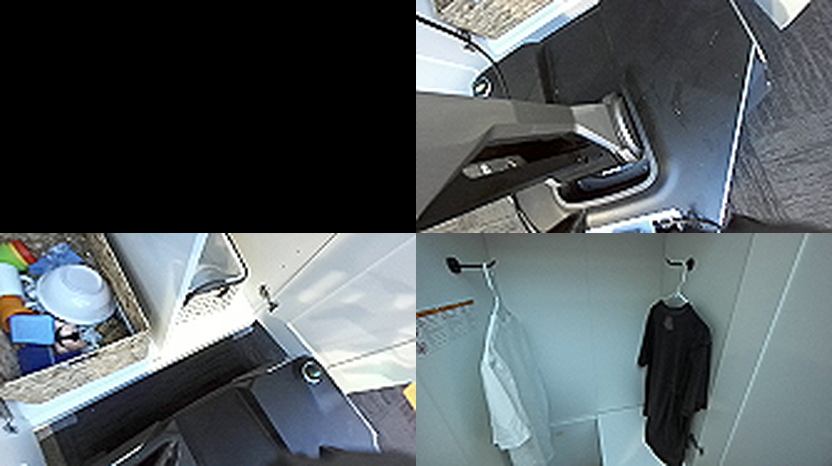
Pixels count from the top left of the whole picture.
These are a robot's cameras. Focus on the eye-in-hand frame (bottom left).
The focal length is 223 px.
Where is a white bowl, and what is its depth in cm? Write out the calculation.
Pixel: (78, 291)
Opposite edges: (56, 316), (98, 274)
Span in pixels = √((98 - 56)² + (316 - 274)²) = 59 px
Actual span ≈ 14.7 cm
Distance from the camera = focal length × actual span / span in pixels = 223 × 14.7 / 59 = 55.6 cm
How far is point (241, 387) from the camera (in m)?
0.562
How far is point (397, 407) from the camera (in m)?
0.998
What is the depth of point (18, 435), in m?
0.478
